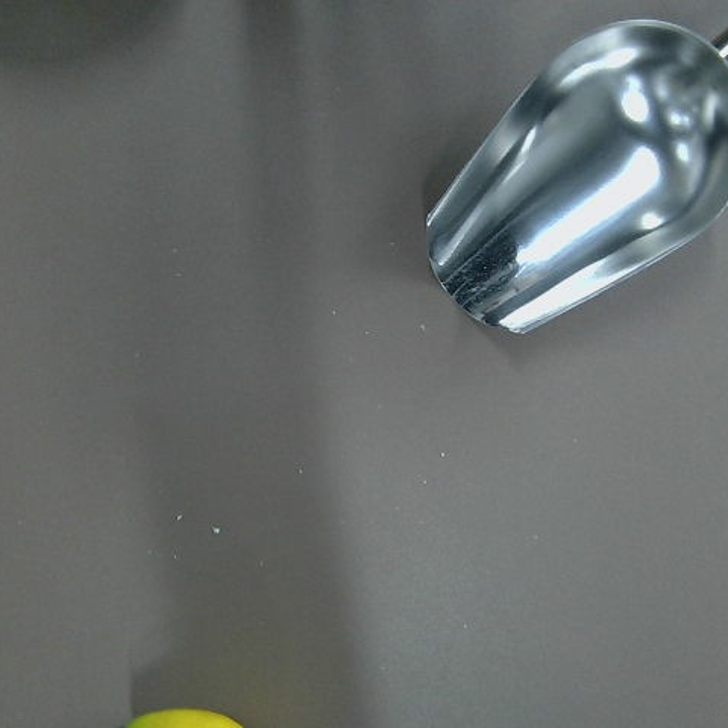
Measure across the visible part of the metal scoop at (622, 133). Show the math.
Actual size: about 9.8 cm
Edge pixels: (552, 64), (711, 222)
Size in the image = sqrt((711 - 552)^2 + (222 - 64)^2) = 224 px
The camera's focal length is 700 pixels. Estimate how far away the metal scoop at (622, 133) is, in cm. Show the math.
Distance = focal length * actual size / size in the image = 700 * 9.8 / 224 = 30.6 cm
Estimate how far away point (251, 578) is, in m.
0.349
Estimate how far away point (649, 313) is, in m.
0.338
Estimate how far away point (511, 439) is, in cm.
34.3
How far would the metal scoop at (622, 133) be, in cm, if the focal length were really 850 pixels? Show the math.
Distance = focal length * actual size / size in the image = 850 * 9.8 / 224 = 37.2 cm
